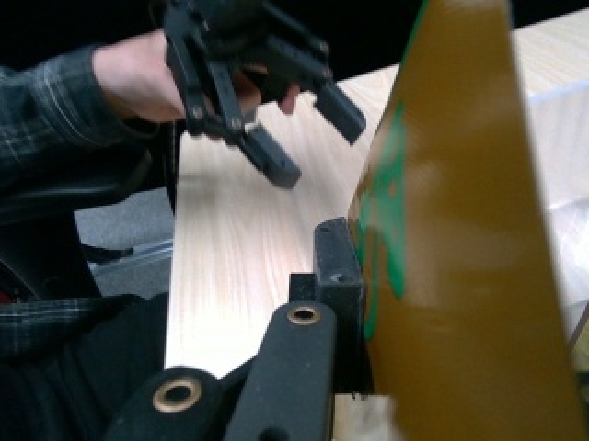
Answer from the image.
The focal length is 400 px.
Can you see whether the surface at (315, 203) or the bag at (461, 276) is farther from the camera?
The surface at (315, 203).
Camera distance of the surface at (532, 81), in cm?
41.4 cm.
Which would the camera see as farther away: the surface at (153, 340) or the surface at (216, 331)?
The surface at (153, 340).
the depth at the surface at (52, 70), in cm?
32.5 cm.
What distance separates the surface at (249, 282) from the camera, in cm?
30.3 cm.
